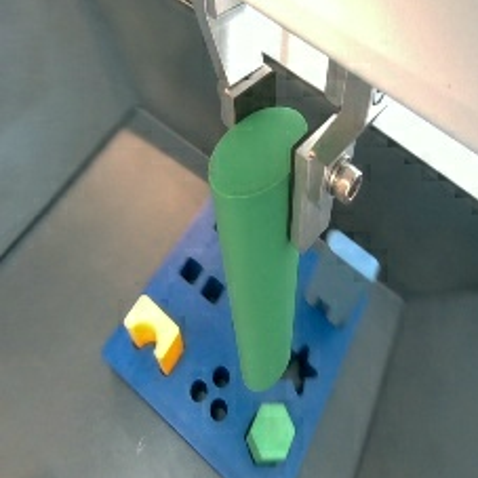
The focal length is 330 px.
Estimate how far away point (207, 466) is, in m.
0.376
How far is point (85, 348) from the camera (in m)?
0.403
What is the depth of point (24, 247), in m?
0.437
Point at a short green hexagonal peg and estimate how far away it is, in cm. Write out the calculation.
Position in the image: (272, 432)
Opposite edges: (249, 433), (293, 433)
Span in pixels = 293 - 249 = 44 px
True span ≈ 4.1 cm
Distance from the camera = focal length * true span / span in pixels = 330 * 4.1 / 44 = 30.7 cm
